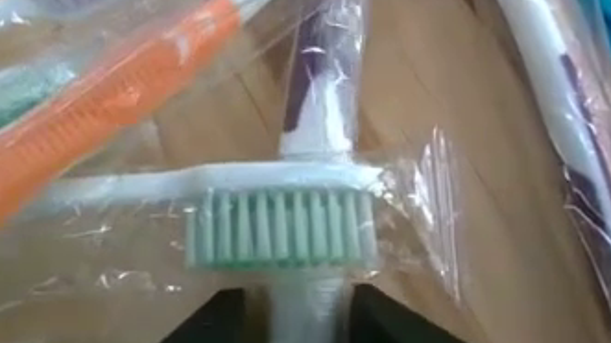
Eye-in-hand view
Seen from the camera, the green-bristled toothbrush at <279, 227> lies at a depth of 9.2cm.
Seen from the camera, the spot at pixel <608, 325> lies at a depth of 11.0cm.
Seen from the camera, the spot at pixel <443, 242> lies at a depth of 11.3cm.
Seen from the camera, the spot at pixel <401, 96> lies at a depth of 12.2cm.
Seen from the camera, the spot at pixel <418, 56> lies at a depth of 12.4cm.
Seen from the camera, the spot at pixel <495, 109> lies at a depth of 12.2cm.
